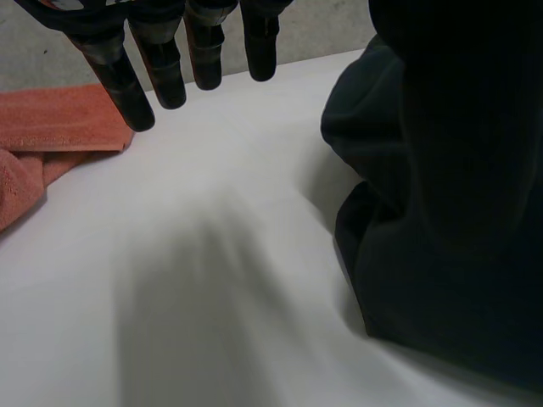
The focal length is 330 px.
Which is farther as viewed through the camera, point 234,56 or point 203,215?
point 234,56

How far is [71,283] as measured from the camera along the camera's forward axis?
21.6 centimetres

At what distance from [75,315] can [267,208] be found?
14.8cm

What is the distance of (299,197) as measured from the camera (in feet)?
0.905

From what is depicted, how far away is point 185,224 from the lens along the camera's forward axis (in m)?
0.259

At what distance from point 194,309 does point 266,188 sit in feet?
0.435

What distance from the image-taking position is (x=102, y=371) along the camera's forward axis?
0.536ft

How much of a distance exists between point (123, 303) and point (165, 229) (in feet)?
0.234

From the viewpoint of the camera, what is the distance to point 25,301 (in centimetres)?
20.7

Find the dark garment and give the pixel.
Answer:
(441, 212)

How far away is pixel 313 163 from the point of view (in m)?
0.322

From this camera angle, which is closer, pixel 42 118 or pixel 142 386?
pixel 142 386

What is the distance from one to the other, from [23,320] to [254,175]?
20.2 cm

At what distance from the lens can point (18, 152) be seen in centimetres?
32.3

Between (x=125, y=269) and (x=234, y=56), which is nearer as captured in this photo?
(x=125, y=269)

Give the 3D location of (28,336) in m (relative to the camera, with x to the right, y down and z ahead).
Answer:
(-0.137, 0.073, 0.185)

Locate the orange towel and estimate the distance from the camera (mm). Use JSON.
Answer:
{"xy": [51, 127], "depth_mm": 338}

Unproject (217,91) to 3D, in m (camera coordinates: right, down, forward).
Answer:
(-0.100, -0.210, 0.606)

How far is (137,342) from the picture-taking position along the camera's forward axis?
17.6 cm
